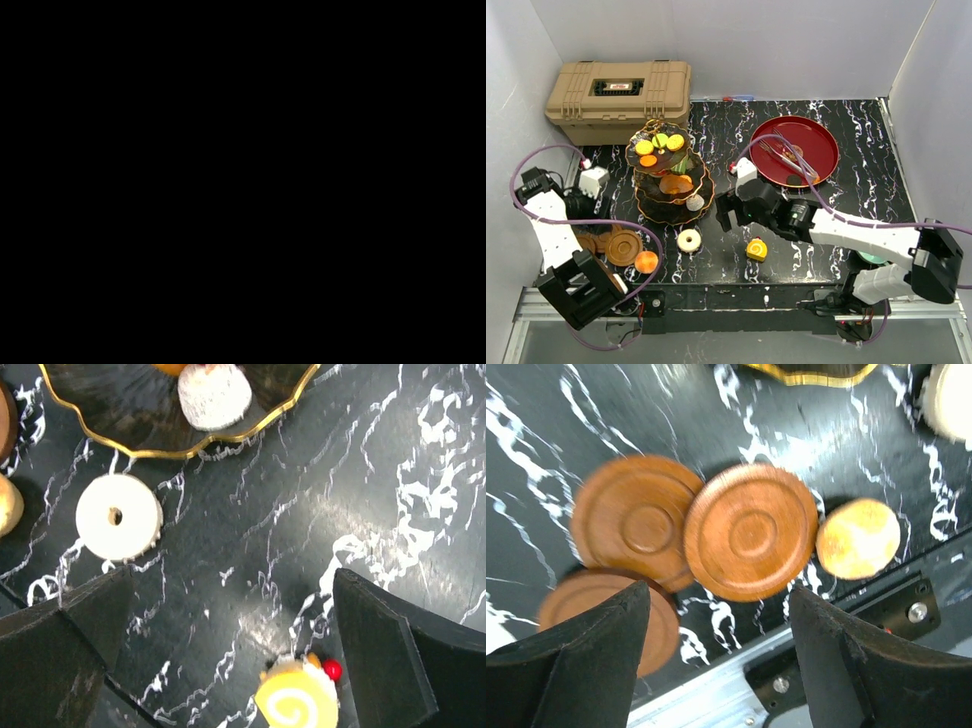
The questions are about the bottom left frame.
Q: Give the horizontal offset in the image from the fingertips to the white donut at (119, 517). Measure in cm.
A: 10.0 to the left
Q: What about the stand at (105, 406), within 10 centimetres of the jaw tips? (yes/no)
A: No
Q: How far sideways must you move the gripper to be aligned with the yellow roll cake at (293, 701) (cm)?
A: 3.8 to the right
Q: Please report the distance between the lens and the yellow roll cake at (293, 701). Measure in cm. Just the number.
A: 24.1
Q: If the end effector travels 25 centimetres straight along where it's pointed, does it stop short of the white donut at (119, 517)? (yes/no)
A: No
